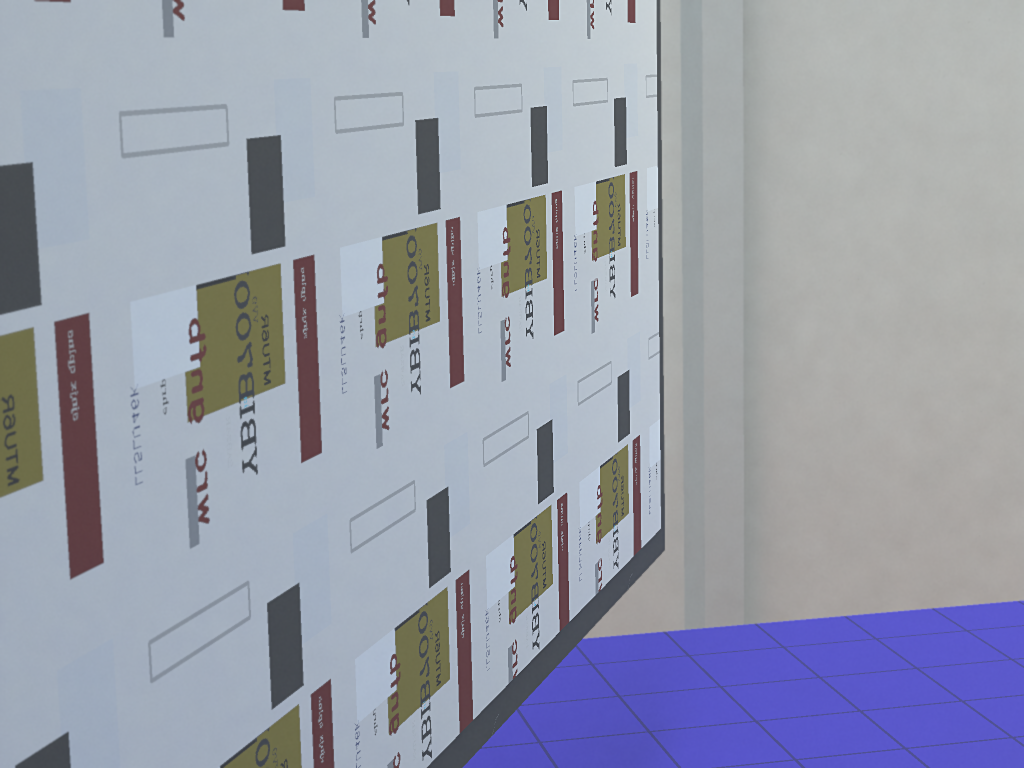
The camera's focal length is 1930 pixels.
Input: How far is it from the spot at (173, 301) over to the spot at (956, 671)?
A: 43.3 inches
B: 77.6 inches
C: 24.1 inches
D: 139.2 inches
Output: C
Input: Can you estimate how far the spot at (606, 239) is from the spot at (436, 709)?
A: 4.7 inches
B: 8.2 inches
Output: B
Input: How far does the spot at (606, 239) lie from the point of view of this shot?
A: 26.1 inches
B: 54.9 inches
Output: A
Input: 20 inches: is the spot at (956, 671) farther than that from the camera?
A: No
B: Yes
Output: B
